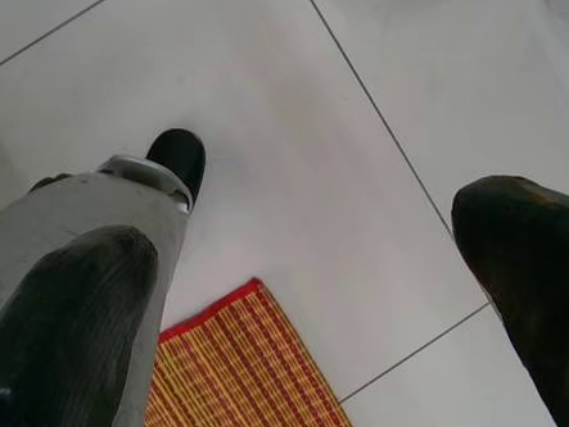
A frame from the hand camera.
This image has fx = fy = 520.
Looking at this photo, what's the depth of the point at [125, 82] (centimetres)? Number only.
57.3
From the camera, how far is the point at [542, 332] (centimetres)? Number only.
7.8
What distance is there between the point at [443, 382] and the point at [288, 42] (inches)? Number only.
18.6
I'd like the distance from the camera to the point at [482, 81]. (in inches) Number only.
25.2
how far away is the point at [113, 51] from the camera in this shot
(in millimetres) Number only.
566
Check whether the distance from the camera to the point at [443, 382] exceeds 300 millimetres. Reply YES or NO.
YES
